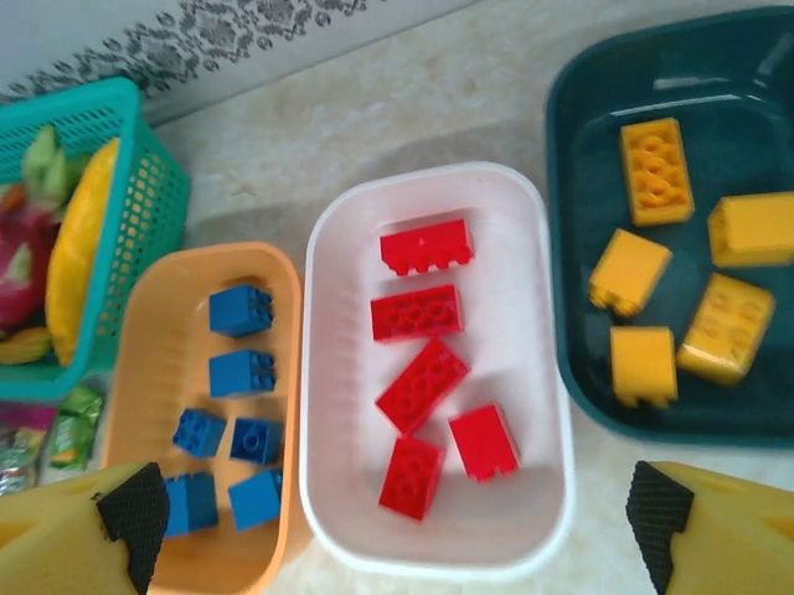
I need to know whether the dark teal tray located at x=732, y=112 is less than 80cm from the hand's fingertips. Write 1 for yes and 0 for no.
1
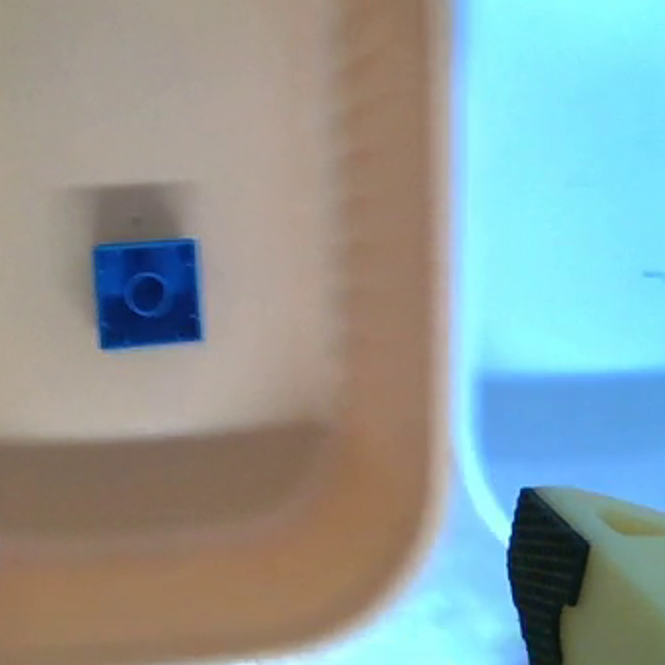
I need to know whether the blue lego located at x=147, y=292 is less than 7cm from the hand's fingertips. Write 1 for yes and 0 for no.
0
